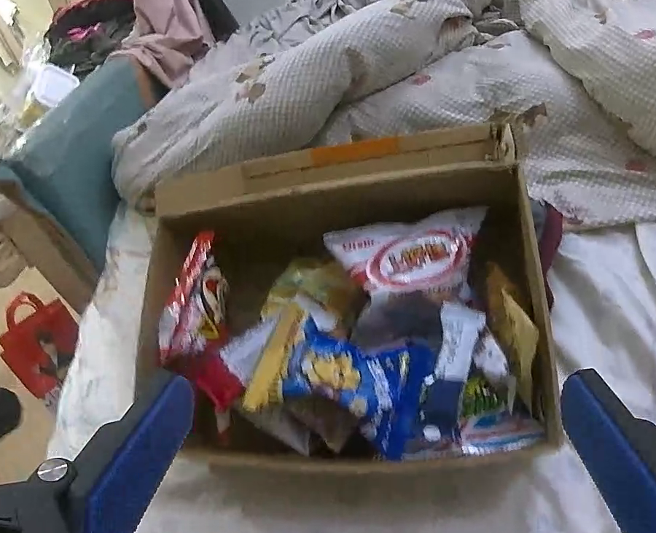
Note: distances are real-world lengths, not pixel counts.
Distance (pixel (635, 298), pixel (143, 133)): 66.6 centimetres
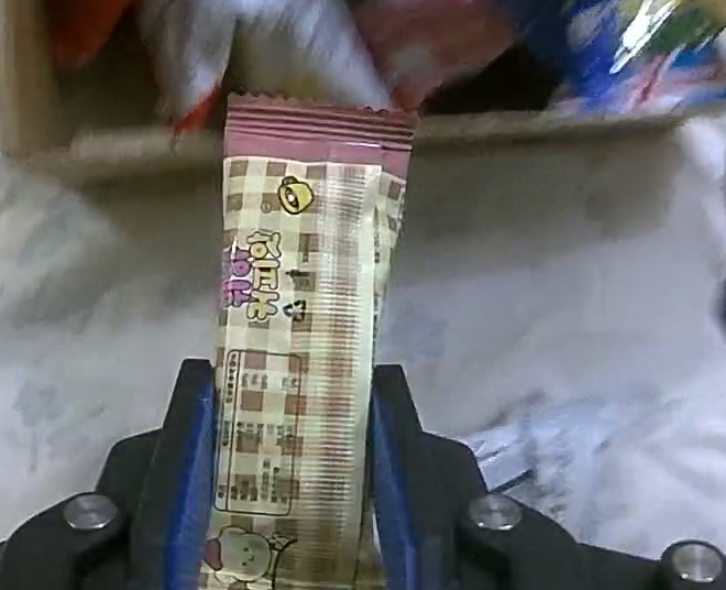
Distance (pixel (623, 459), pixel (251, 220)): 20.0 centimetres
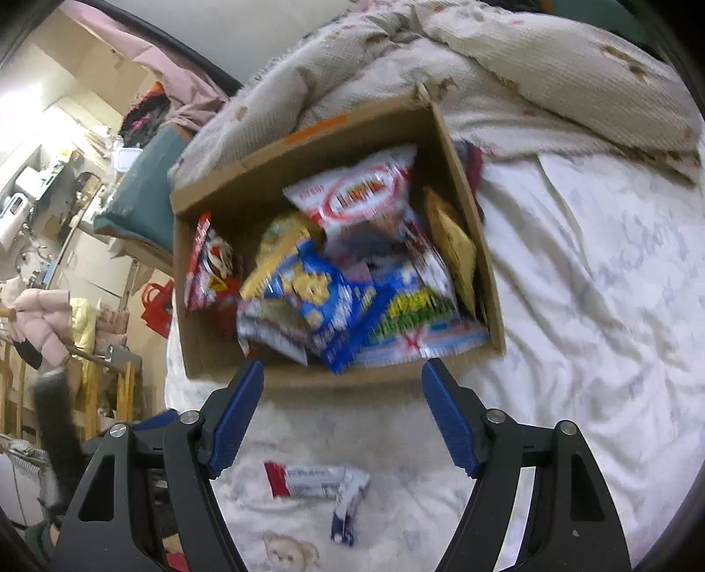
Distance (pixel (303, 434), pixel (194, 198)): 27.3 centimetres
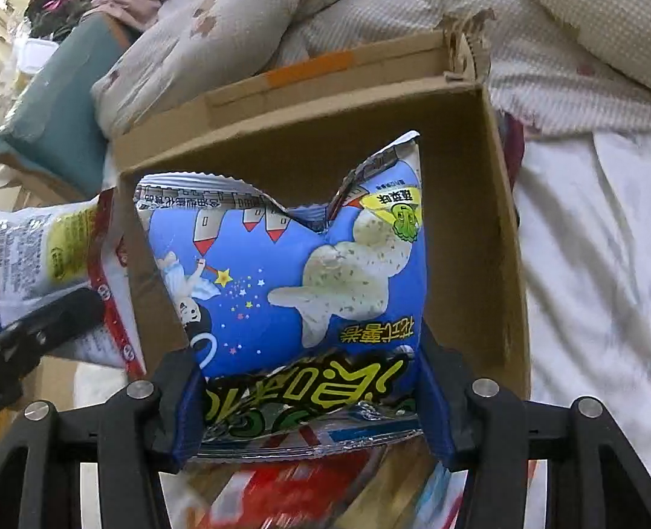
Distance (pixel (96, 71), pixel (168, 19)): 23.0 centimetres
